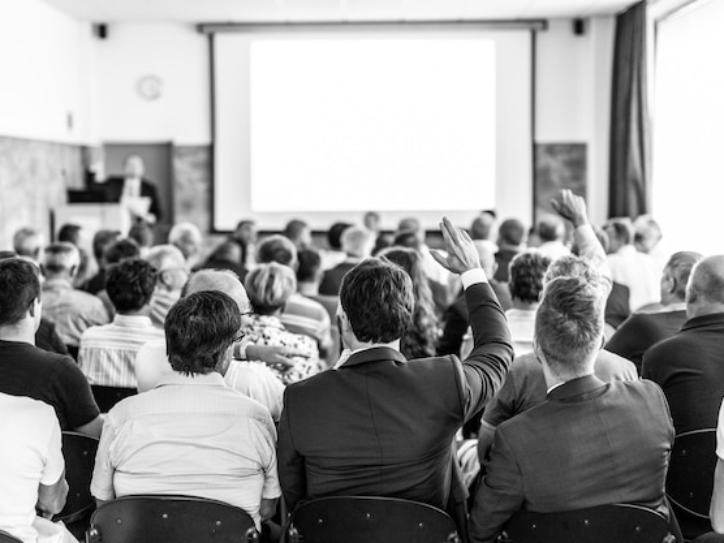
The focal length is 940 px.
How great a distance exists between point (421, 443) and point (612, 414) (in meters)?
0.51

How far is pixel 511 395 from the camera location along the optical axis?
10.4ft

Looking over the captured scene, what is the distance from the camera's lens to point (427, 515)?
243 cm

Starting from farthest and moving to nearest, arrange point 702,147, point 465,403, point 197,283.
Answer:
point 702,147
point 197,283
point 465,403

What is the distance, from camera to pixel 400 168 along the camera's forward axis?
39.0 ft

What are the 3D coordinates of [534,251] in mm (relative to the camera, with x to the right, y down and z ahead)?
(763, -86, 4173)

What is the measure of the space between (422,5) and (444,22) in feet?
3.56

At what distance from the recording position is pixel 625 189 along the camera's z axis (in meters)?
11.3

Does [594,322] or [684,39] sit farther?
[684,39]

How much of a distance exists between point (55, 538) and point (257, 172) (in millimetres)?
9679

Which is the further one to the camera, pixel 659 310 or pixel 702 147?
pixel 702 147

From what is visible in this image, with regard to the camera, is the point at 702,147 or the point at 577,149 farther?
the point at 577,149

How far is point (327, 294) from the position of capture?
5986mm

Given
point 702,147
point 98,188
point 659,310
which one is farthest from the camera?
point 98,188

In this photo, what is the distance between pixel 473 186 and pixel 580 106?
169 centimetres

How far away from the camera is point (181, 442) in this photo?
2581 millimetres

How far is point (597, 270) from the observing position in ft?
12.5

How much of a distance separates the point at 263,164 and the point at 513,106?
3.24 m

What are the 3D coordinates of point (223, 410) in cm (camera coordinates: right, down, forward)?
(-39, 39, 261)

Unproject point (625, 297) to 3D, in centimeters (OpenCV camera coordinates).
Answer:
(154, 15, 551)

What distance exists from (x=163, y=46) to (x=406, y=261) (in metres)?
8.19

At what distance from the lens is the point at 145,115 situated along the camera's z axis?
39.2ft

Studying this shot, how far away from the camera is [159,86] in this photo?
1189 centimetres
